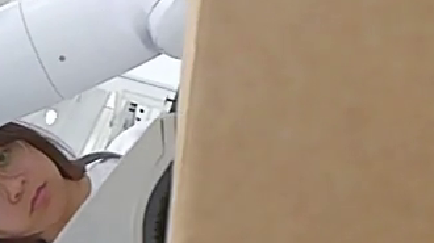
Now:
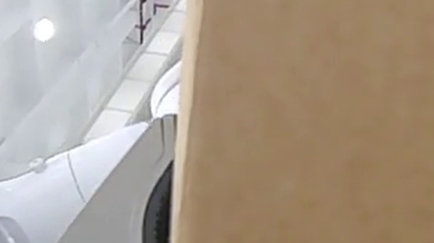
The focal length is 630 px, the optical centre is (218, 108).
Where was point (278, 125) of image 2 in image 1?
moved
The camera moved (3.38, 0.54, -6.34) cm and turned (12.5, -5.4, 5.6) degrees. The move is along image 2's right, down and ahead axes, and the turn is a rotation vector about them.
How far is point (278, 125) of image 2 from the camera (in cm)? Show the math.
Same point in image 1: it moved, so can't triangulate
Depth ~ 6.3 cm
